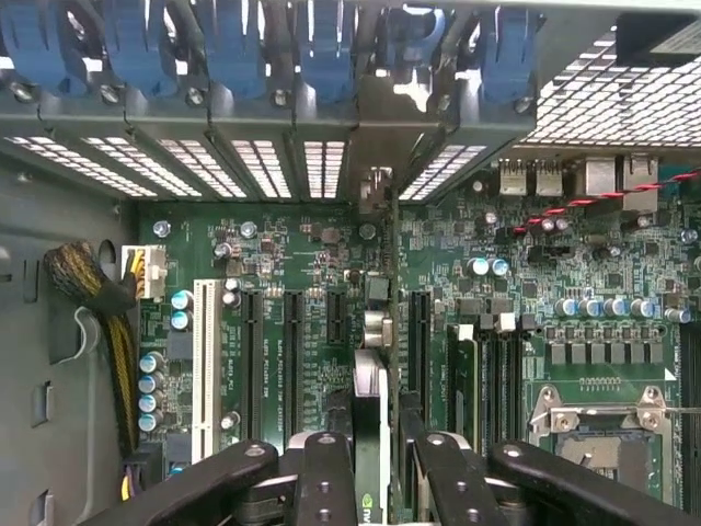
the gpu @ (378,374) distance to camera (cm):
14.2
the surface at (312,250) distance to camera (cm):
21.4
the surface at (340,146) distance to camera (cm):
12.5
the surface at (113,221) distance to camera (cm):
19.5
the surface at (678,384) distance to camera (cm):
22.3
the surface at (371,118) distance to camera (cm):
11.0
